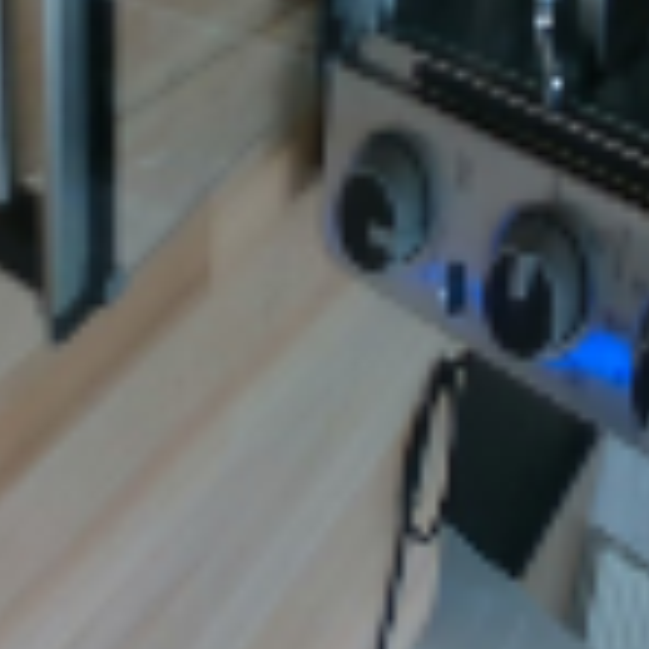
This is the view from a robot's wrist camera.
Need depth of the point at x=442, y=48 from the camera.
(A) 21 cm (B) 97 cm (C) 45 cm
C
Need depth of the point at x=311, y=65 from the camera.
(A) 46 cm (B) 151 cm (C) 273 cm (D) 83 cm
A
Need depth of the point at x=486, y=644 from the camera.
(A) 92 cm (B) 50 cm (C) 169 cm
A
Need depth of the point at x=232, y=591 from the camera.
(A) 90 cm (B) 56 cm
B
